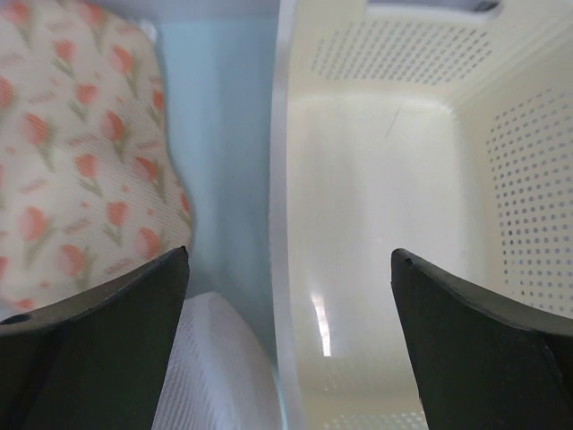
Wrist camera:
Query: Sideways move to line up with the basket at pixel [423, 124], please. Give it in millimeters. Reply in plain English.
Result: Roughly 162 mm right for the basket.
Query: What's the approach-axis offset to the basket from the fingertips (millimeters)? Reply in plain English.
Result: Close to 273 mm.
